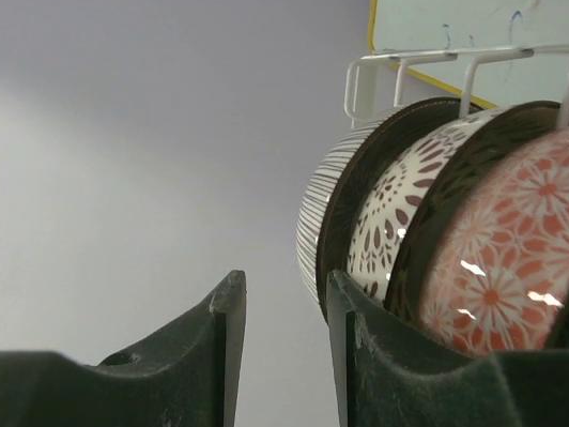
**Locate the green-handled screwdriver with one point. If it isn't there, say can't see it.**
can't see it

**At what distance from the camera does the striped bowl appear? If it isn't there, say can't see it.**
14.9cm.

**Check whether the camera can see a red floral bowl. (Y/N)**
Y.

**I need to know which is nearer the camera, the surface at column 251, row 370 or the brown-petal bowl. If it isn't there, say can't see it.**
The brown-petal bowl.

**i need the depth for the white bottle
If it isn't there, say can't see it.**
can't see it

